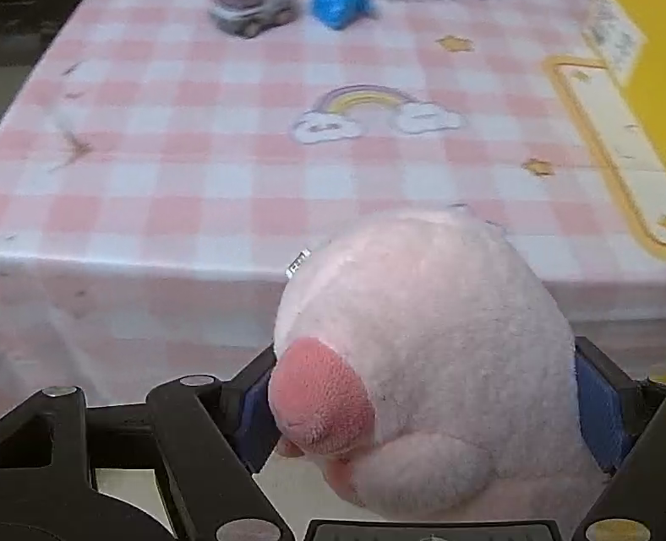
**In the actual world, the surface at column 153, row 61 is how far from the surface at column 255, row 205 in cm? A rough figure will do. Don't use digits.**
sixteen centimetres

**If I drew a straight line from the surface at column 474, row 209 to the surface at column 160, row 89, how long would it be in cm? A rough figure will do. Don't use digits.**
twenty-one centimetres

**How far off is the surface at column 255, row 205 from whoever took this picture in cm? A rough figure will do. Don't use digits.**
thirty-one centimetres

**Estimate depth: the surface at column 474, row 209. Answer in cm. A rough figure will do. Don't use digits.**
thirty-two centimetres

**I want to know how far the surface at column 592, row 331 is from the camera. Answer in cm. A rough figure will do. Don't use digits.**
thirty-two centimetres

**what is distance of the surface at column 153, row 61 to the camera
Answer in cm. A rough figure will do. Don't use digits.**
thirty-nine centimetres

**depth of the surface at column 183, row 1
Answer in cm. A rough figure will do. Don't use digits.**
forty-five centimetres

